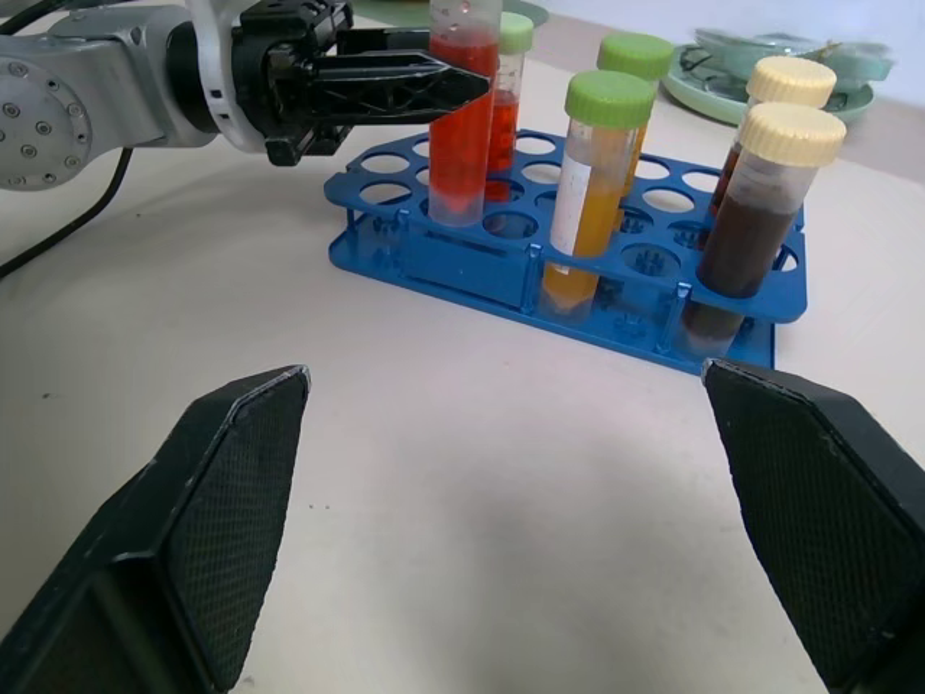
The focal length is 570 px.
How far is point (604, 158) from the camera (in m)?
0.23
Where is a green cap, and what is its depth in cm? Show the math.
Pixel: (604, 100)
Endpoints: (566, 93), (651, 105)
Size in pixels = √((651 - 566)² + (105 - 93)²) = 86 px
Actual size ≈ 3.3 cm
Distance from the camera = focal length · actual size / size in pixels = 570 · 3.3 / 86 = 21.9 cm
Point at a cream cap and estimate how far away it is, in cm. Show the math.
Pixel: (788, 133)
Endpoints: (745, 121), (838, 148)
Size in pixels = √((838 - 745)² + (148 - 121)²) = 97 px
Actual size ≈ 3.3 cm
Distance from the camera = focal length · actual size / size in pixels = 570 · 3.3 / 97 = 19.4 cm
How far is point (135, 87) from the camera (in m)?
0.24
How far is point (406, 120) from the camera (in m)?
0.24
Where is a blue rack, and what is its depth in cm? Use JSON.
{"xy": [483, 266], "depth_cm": 28.1}
